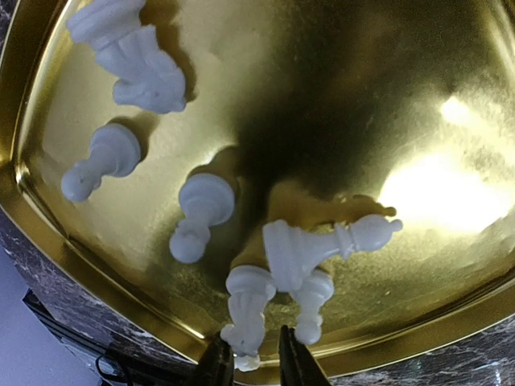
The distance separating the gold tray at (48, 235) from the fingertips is 0.101 m.
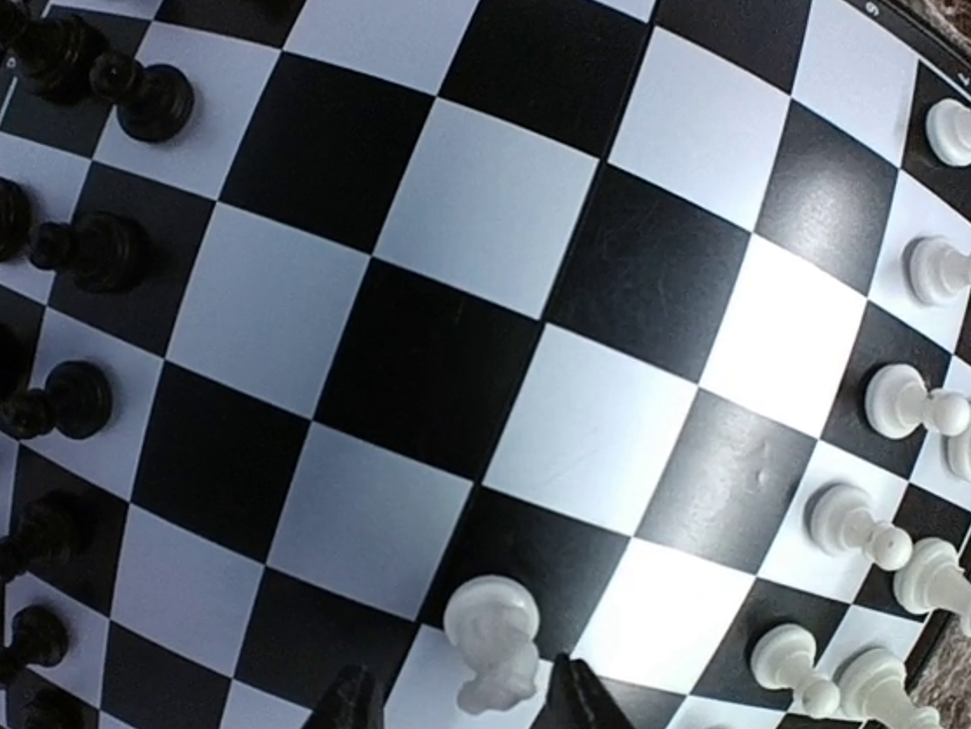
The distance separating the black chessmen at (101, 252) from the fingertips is 0.101 m.
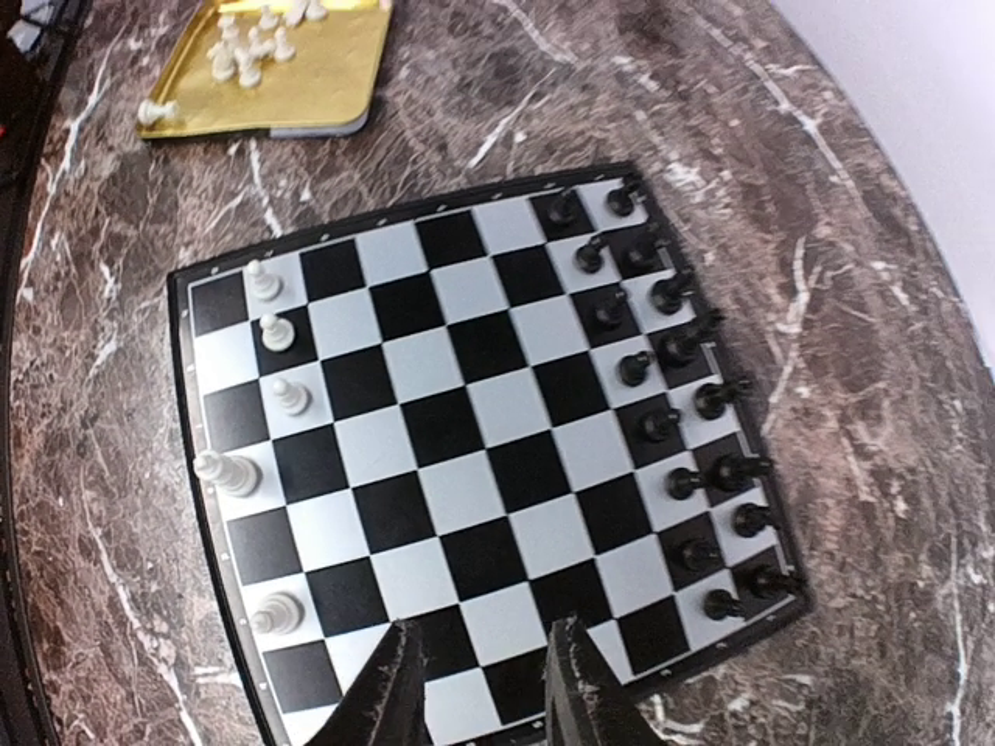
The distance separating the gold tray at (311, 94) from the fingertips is 0.353 m.
